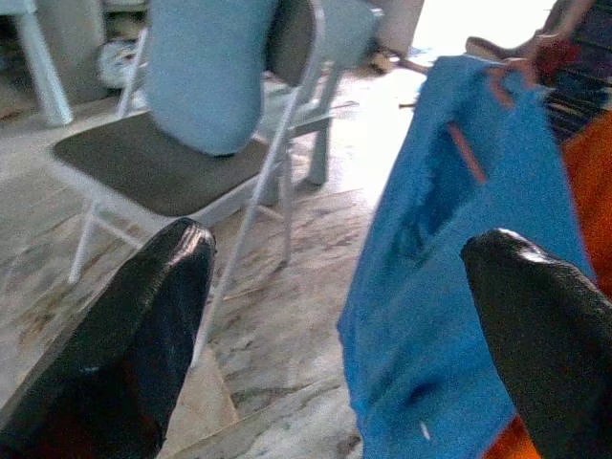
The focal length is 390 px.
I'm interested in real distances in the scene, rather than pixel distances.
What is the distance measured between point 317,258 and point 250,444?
1.730ft

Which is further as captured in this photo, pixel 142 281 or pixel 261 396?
pixel 261 396

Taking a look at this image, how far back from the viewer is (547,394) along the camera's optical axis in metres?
0.071

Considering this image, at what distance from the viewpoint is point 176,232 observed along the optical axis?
86 millimetres

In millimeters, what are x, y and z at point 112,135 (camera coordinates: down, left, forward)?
(-194, 405, 815)

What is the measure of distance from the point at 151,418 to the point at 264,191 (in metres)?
0.720

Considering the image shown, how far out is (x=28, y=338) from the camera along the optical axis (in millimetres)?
874

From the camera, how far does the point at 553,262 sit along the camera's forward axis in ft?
0.253

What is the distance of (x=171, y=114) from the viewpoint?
31.87 inches

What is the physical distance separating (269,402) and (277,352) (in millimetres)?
116

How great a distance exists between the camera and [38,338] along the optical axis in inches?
34.43

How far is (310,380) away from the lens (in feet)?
2.928

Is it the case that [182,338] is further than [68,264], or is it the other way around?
[68,264]

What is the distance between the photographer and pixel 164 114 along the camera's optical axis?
818 mm

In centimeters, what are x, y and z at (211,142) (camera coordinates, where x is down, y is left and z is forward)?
(-17.3, 18.9, 78.9)

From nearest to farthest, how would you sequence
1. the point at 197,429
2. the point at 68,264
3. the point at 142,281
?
the point at 142,281
the point at 197,429
the point at 68,264

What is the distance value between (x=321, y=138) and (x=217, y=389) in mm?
838

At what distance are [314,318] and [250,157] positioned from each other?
1.471 ft

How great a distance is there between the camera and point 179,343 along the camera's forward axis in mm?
77

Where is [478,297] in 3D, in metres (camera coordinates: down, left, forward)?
(0.017, -0.043, 0.095)

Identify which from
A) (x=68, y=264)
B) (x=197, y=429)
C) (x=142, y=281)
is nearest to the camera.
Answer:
(x=142, y=281)

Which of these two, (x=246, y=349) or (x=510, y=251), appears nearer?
(x=510, y=251)

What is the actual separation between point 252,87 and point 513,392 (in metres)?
0.719
